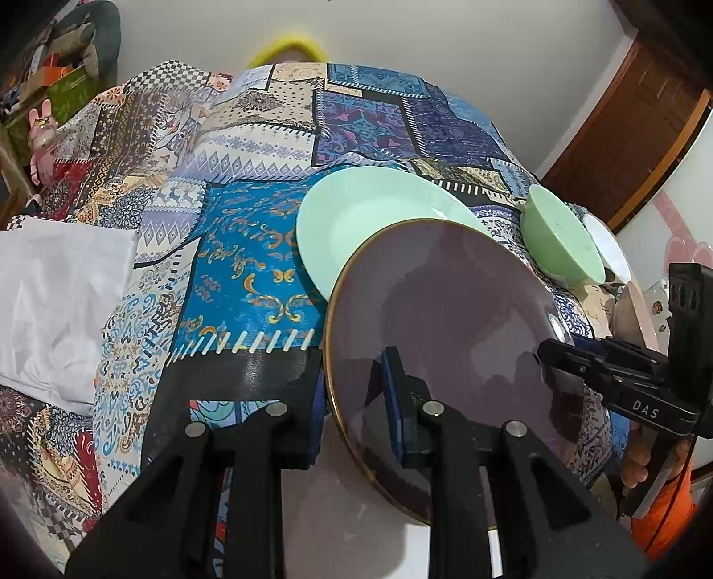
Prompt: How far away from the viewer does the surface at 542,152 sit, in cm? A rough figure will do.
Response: roughly 170 cm

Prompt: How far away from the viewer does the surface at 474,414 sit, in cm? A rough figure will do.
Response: roughly 13 cm

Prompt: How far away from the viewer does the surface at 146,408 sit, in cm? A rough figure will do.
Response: roughly 13 cm

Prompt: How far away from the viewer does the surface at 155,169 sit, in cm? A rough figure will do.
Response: roughly 39 cm

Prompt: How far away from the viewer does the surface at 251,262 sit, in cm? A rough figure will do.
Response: roughly 18 cm

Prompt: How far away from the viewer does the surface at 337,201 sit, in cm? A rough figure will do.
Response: roughly 21 cm

